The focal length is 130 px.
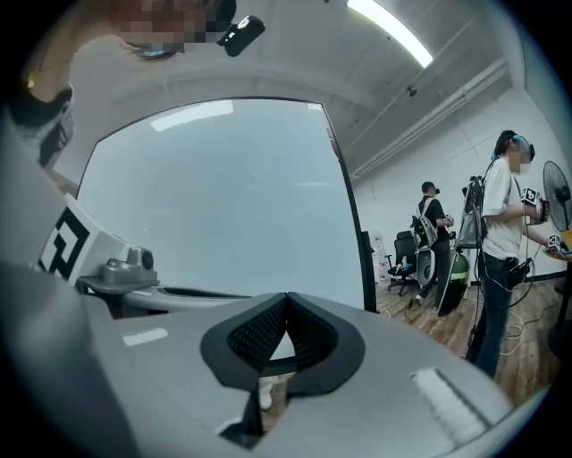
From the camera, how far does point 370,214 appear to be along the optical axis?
332.6 cm

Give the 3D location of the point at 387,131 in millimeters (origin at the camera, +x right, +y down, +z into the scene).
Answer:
(2269, -2227, 2255)

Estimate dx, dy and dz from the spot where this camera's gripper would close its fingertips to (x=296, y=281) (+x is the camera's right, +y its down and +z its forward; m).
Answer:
(0.029, 0.088, 0.241)

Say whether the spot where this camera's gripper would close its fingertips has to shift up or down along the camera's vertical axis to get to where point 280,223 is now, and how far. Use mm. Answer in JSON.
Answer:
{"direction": "up", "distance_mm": 68}

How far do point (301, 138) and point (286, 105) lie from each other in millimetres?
214

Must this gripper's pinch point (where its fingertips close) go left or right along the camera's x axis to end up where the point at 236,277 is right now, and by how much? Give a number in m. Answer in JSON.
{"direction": "left", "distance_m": 0.124}

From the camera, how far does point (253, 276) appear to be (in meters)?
0.33

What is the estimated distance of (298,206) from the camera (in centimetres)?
38.6

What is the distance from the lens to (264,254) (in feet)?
1.13

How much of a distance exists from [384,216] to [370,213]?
42.7cm

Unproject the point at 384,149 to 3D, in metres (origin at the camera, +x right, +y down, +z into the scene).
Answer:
(2.396, -1.952, 2.635)

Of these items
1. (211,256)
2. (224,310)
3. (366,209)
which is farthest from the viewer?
(366,209)

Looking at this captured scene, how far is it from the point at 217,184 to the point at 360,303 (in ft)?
1.85

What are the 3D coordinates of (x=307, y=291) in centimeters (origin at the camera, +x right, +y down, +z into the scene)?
(5.2, 16.9, 34.5)

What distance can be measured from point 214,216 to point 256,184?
145 mm

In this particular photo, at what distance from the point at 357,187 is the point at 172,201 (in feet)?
14.66

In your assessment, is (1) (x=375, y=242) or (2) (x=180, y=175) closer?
(2) (x=180, y=175)

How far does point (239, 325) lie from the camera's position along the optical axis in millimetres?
55

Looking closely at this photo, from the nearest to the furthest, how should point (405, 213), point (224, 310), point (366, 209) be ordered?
point (224, 310) < point (405, 213) < point (366, 209)

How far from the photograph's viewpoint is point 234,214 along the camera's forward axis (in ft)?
1.15

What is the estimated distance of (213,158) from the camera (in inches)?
14.29

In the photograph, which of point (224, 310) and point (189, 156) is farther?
point (189, 156)

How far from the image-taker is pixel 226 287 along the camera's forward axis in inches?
12.22

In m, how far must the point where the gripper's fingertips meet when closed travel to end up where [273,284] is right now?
0.25

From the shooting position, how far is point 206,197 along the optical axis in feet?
1.12

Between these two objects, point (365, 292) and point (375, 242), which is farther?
point (375, 242)

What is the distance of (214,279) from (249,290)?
0.308 feet
